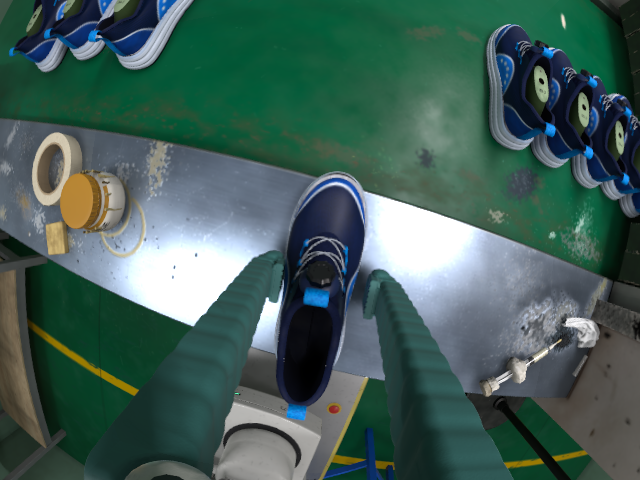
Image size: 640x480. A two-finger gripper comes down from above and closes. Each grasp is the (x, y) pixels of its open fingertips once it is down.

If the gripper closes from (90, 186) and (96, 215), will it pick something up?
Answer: No

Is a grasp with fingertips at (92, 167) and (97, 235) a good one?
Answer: Yes

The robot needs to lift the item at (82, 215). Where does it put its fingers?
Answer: [[92, 236], [96, 167]]

